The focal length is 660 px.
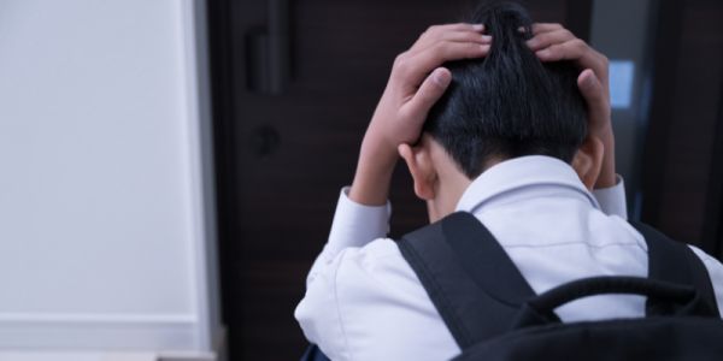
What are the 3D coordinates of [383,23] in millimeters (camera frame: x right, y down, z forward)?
(51, -357, 1493)

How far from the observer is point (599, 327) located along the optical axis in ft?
1.66

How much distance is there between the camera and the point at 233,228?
1668 mm

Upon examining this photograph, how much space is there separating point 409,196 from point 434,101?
93 cm

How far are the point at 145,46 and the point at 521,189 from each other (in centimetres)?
109

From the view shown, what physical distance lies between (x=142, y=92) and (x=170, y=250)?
0.39m

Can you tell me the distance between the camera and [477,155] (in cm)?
68

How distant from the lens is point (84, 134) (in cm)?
153

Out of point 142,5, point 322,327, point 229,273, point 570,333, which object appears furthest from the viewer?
point 229,273

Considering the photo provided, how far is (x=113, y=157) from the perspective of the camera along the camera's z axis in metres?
1.54

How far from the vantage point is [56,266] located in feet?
5.37

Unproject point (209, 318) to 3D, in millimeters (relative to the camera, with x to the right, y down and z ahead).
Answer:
(-377, 342, 1630)

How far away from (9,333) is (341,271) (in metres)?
1.43

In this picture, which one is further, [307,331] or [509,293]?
[307,331]

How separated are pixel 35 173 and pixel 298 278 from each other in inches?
26.9

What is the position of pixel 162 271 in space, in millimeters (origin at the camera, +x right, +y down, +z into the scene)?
(-494, 225, 1630)

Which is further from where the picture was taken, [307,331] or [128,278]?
[128,278]

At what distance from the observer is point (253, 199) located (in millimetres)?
1645

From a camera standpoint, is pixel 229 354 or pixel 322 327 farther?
pixel 229 354

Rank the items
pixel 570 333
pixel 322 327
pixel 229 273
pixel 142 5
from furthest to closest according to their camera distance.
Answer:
pixel 229 273 > pixel 142 5 > pixel 322 327 > pixel 570 333

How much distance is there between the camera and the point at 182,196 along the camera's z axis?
1571 mm

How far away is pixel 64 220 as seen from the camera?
62.9 inches

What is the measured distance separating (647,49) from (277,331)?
3.74 feet
